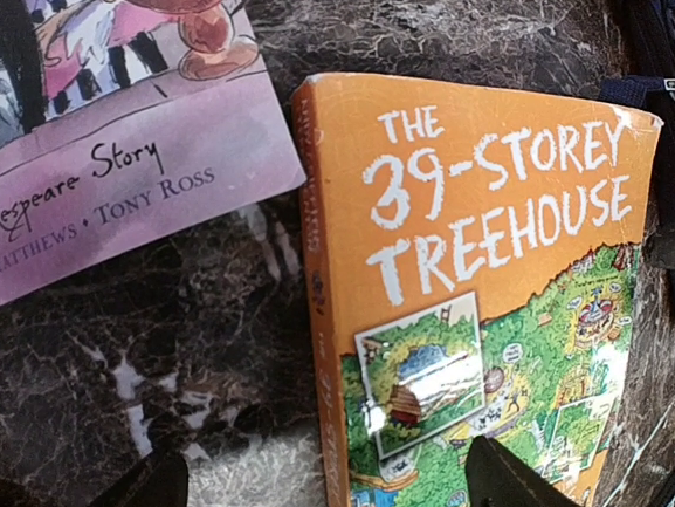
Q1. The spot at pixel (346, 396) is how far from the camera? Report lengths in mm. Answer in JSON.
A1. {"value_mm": 95}

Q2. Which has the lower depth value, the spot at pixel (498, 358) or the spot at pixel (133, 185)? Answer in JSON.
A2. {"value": "spot at pixel (133, 185)"}

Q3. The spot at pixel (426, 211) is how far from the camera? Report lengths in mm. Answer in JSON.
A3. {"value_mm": 101}

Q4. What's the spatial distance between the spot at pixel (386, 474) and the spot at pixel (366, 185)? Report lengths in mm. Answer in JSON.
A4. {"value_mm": 79}

